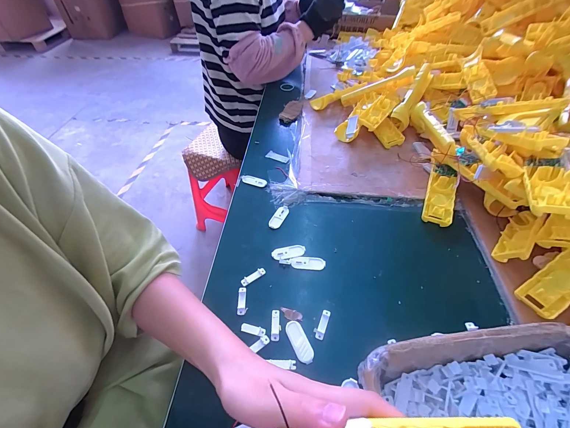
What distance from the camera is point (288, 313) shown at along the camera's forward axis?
338 millimetres

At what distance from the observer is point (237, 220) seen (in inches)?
17.50

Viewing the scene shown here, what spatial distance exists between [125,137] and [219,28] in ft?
5.661

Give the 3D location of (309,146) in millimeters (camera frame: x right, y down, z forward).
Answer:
(51, -147, 576)

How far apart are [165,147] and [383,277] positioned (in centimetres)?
186.0

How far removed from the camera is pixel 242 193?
0.487m

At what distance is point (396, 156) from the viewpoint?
0.548m

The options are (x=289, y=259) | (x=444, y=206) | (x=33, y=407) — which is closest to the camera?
(x=33, y=407)

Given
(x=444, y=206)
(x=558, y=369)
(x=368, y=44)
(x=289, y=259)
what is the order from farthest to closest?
(x=368, y=44) → (x=444, y=206) → (x=289, y=259) → (x=558, y=369)

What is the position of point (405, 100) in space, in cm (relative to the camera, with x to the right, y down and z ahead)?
(26.0, -24.5, 58.2)

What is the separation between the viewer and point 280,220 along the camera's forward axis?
1.451 feet

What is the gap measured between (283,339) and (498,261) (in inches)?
12.74

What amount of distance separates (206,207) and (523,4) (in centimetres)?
121.9

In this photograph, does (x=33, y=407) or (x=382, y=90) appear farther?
(x=382, y=90)

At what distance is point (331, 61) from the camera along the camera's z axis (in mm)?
903

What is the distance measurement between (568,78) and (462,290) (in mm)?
502

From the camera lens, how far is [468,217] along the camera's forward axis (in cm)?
44.2

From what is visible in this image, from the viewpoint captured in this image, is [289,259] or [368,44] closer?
[289,259]

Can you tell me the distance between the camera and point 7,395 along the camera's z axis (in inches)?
7.17

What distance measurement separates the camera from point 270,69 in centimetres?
71.2

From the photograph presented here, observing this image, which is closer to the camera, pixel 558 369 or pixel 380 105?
pixel 558 369

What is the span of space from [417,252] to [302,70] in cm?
70.2

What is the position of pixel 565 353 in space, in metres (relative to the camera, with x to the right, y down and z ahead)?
(0.264, 0.132, 0.253)
